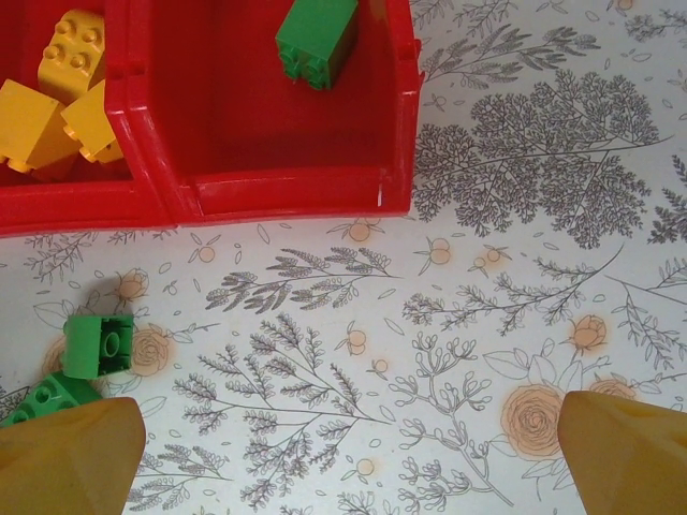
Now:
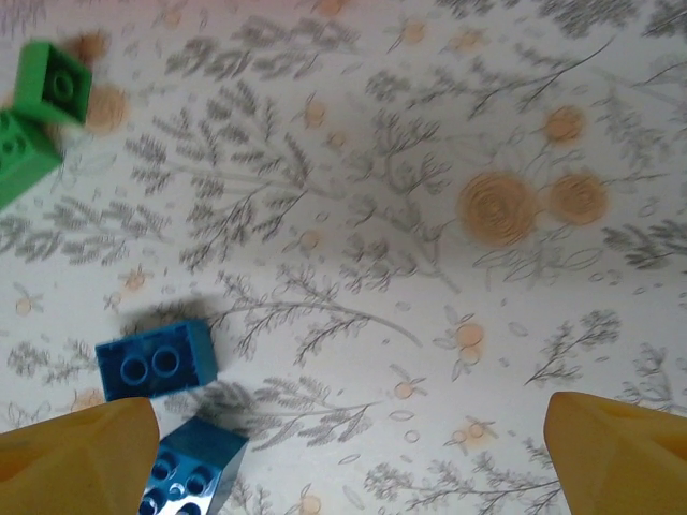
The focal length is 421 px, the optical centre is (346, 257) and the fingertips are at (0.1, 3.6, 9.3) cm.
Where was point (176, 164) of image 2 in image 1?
[227, 401]
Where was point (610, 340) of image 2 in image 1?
out of view
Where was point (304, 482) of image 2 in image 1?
out of view
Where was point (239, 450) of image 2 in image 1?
out of view
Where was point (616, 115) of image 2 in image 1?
[635, 319]
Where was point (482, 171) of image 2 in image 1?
[520, 384]
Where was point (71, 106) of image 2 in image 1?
[118, 359]
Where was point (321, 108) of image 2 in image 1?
[362, 335]
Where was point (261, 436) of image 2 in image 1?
out of view
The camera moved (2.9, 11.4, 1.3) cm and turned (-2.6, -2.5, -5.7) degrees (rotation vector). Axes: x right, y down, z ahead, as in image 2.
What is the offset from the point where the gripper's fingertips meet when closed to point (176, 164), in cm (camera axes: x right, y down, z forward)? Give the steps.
In image 1: (227, 401)
Lens distortion: small
With the camera's turn undone = (227, 401) rotated by (2.6, 2.5, 5.7) degrees = (236, 367)
Disparity in y = 367 - 164 = 203 px
Pixels from centre = 367 - 257 = 110 px
Depth = (focal length · move down - pixels from centre · move ahead) / disparity = (421 · 11.4 - 110 · 1.3) / 203 = (4799.4 - 143) / 203 = 4656.4 / 203 = 22.9 cm
Right of the camera = (x - centre x) · depth / focal length = (176 - 346) · 22.9 / 421 = -9.2 cm
Down from the camera = (y - centre y) · depth / focal length = (164 - 257) · 22.9 / 421 = -5.1 cm
Offset = (right, down, depth) - fingertips = (-9.2, -5.1, 22.9) - (0.1, 3.6, 9.3) = (-9.3, -8.7, 13.6) cm
If I closed now, would that point be between the fingertips? no
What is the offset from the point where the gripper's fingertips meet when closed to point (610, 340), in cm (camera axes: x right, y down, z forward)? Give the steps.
In image 1: out of view, so can't triangulate
Depth by eye ≈ 20.4 cm
Right of the camera ≈ 13.0 cm
Down from the camera ≈ 4.1 cm
Offset = (right, down, depth) - fingertips = (13.0, 4.1, 20.4) - (0.1, 3.6, 9.3) = (12.9, 0.5, 11.1) cm
If I closed now, would that point be between the fingertips? no
